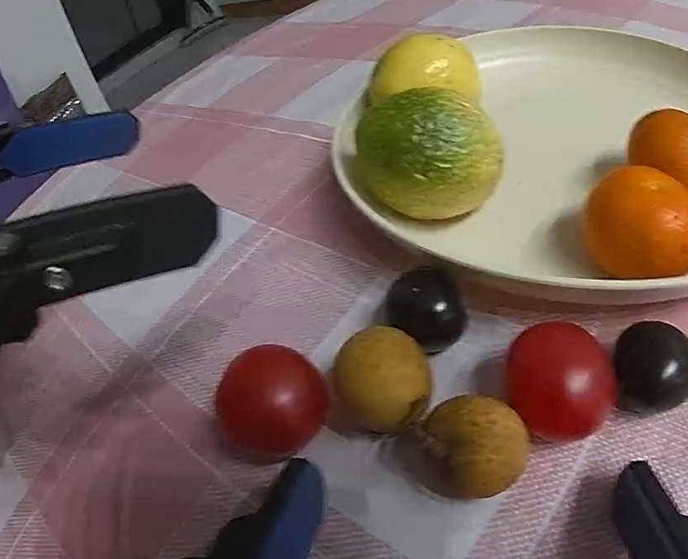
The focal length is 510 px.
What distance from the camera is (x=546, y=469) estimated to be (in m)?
0.120

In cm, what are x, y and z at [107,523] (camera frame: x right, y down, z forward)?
(-8.6, 7.7, 14.6)

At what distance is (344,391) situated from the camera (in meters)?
0.137

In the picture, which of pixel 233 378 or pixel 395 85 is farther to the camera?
pixel 395 85

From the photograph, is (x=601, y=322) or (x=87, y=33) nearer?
(x=601, y=322)

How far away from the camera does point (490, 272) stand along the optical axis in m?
0.140

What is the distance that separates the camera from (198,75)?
41.3cm

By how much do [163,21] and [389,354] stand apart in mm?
2715

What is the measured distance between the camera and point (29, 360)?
0.717ft

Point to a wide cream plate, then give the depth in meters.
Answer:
(610, 78), 0.233 meters

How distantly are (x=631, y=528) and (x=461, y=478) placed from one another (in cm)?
4.2

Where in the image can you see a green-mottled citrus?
(429, 165)

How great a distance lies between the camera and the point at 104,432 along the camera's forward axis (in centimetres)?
17.2

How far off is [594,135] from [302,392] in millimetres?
173

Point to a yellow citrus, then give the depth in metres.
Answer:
[423, 65], 0.199 metres

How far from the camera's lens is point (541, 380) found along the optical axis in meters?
0.116

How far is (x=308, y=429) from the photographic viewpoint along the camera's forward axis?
0.132 meters

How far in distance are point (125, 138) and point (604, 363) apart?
194mm

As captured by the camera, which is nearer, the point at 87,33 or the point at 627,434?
the point at 627,434

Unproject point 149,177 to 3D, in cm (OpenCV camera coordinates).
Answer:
(-12.4, -6.5, 29.9)
